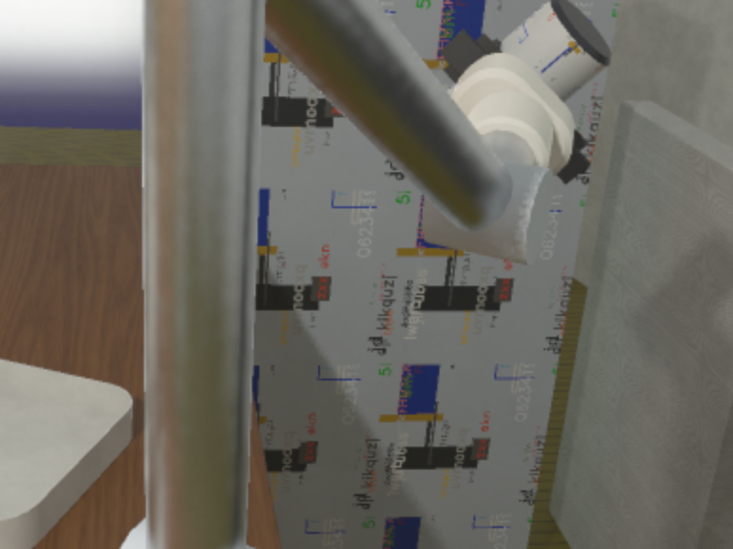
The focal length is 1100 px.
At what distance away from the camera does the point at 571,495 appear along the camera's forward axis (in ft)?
7.704

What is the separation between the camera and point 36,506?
81.4 centimetres

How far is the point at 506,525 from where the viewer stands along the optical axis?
6.726ft

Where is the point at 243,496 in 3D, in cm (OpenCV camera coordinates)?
(-5.1, 9.3, 46.0)

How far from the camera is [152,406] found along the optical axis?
1.422 feet

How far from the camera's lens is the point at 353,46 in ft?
1.423

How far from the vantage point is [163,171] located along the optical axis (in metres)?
0.388

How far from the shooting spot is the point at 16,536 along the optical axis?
804mm

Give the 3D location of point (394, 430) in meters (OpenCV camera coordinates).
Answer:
(0.049, 0.271, 1.924)

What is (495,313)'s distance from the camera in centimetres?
186.9

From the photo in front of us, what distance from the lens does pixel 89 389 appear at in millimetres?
996

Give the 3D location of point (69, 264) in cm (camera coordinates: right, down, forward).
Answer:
(-36.0, -1.3, 131.9)
